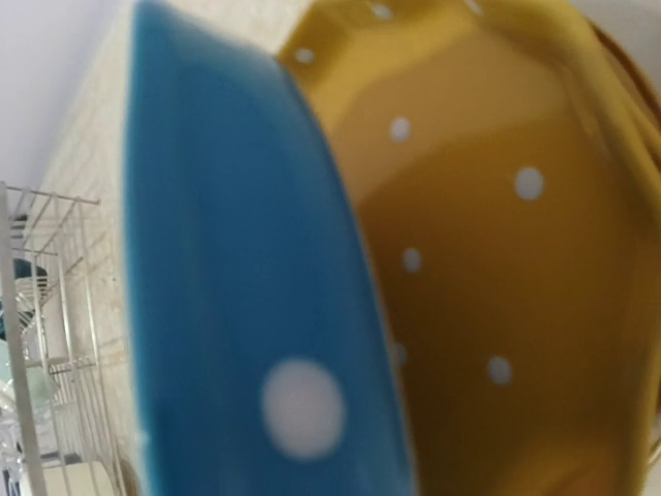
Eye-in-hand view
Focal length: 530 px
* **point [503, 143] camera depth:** 12.9 cm
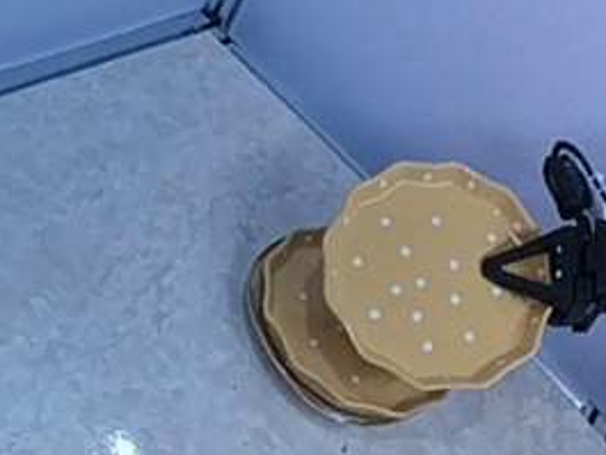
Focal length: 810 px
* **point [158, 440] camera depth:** 57.2 cm
